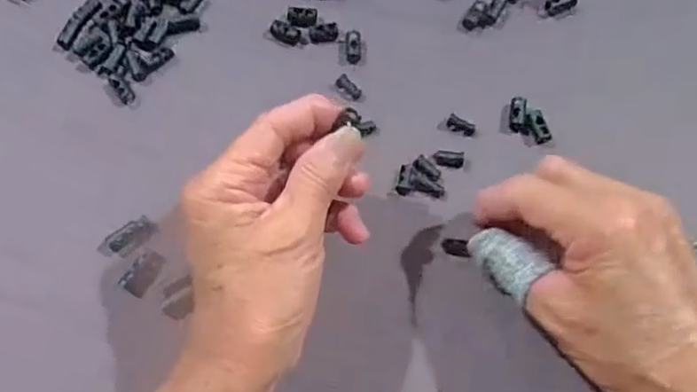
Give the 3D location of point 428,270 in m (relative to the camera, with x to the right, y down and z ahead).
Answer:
(0.043, 0.040, 0.318)

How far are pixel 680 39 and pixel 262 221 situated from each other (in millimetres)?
418

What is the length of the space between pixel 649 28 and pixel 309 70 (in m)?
0.318

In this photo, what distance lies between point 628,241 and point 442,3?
0.208 m

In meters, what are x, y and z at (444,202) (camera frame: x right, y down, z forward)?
(0.053, 0.004, 0.328)

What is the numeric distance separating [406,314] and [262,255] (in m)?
0.101

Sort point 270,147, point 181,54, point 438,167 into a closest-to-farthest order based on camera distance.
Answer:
point 270,147, point 438,167, point 181,54

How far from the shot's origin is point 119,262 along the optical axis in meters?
0.320

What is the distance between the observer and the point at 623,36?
20.37 inches

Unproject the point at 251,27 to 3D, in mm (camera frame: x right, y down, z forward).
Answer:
(-60, -104, 372)

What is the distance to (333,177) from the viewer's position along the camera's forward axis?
0.874 feet

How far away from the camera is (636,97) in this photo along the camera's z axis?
517 mm

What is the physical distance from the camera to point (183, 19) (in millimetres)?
375

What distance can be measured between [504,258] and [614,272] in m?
0.052

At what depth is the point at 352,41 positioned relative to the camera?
36.6 centimetres

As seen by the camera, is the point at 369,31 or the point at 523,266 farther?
the point at 369,31

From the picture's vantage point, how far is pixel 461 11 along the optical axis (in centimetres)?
37.7

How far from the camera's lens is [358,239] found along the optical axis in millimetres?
288

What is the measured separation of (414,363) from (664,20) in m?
0.380

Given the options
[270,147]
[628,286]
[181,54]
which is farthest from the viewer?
[181,54]

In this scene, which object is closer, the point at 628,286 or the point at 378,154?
the point at 628,286

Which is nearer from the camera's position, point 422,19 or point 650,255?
point 650,255

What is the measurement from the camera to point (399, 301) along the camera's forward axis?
1.023ft
